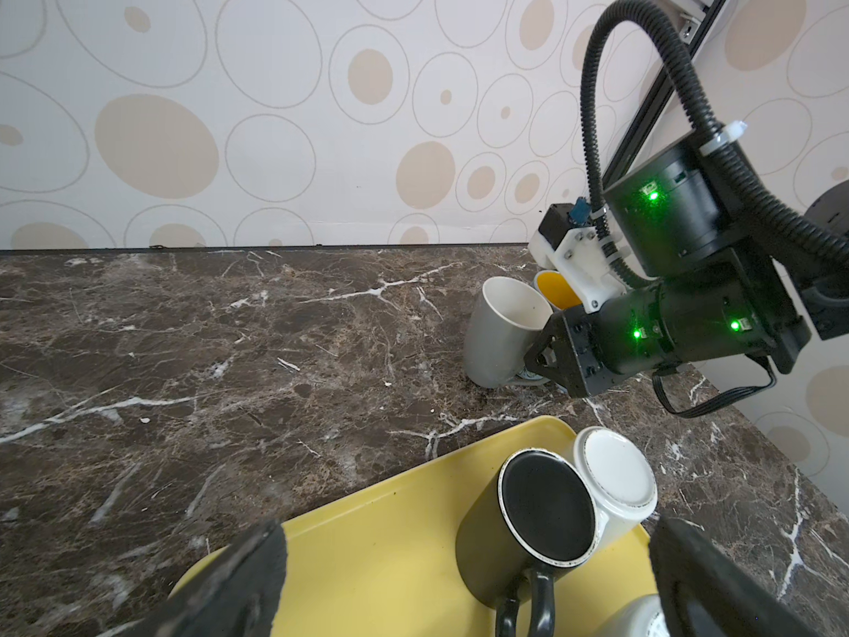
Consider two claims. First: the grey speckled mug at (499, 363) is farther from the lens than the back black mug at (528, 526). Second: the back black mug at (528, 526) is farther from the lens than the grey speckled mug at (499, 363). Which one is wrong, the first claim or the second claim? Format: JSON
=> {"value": "the second claim"}
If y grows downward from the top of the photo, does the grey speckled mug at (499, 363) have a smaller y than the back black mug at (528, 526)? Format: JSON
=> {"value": "yes"}
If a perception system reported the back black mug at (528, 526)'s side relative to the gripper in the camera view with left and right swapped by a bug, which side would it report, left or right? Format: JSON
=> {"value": "left"}
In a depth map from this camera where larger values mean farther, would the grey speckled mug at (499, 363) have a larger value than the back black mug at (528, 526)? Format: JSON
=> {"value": "yes"}
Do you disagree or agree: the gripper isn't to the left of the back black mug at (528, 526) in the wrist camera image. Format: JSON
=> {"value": "disagree"}
